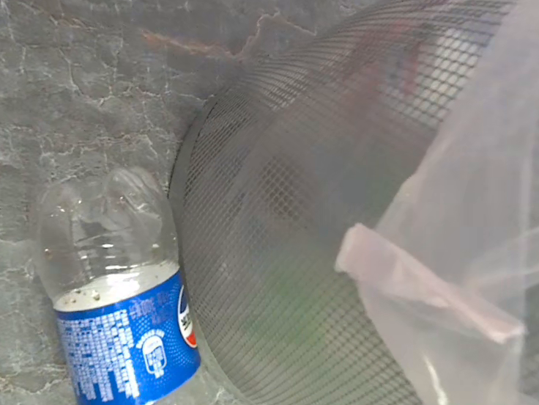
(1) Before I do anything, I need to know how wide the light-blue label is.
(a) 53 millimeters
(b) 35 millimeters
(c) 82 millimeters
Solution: a
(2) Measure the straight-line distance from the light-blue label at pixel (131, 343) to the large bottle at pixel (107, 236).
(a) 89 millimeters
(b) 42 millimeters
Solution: b
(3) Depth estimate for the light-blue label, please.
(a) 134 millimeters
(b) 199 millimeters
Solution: b
